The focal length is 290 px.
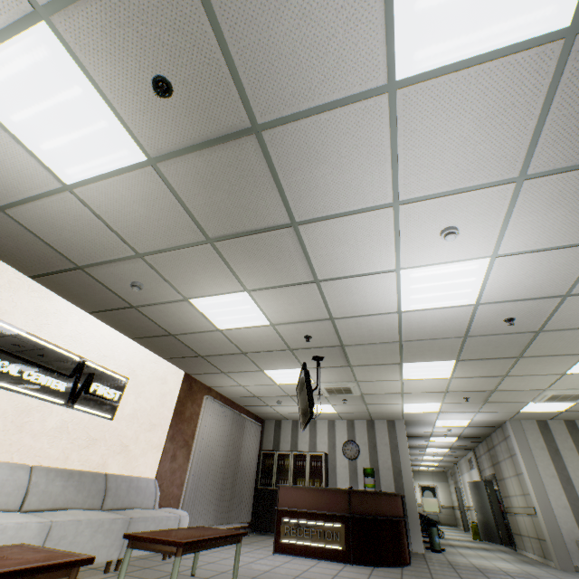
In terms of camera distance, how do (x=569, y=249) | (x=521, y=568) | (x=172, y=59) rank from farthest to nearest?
(x=521, y=568), (x=569, y=249), (x=172, y=59)

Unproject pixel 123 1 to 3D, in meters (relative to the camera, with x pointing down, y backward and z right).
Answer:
(-1.69, -1.70, -0.98)

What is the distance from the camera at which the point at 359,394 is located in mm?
7527

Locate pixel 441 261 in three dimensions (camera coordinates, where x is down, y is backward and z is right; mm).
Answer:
(-317, -3328, 1742)

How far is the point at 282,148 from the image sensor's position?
2363 millimetres

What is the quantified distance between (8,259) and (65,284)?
2.24ft

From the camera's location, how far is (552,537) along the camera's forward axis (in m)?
7.13

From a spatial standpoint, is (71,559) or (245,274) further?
(245,274)

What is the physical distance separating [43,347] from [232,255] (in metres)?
3.21

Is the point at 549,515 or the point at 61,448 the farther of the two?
the point at 549,515

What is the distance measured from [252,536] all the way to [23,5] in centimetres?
1092

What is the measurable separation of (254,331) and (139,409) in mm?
2918

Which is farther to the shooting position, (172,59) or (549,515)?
(549,515)

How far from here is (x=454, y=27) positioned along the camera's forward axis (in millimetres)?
1702

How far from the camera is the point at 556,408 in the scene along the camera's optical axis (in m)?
7.52

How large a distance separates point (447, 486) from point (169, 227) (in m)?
27.8

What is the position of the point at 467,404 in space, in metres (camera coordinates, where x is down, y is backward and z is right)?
(3.09, -7.77, 4.77)

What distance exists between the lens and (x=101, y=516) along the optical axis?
3.87 metres

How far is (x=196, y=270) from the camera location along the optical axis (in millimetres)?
3764

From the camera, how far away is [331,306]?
424 centimetres

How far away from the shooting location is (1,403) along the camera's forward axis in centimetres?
369

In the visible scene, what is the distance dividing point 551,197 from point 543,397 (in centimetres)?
643

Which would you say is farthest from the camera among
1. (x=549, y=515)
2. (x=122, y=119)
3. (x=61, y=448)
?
(x=549, y=515)
